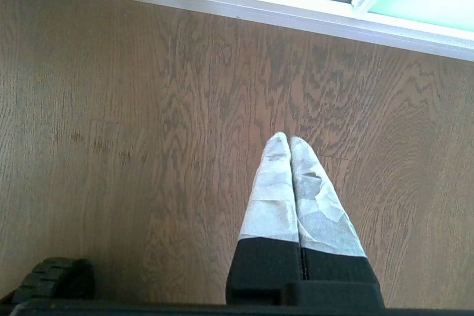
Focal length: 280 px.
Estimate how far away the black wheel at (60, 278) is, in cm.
47.3
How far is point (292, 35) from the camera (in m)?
0.50
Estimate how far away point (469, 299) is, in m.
0.59
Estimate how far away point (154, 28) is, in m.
0.49
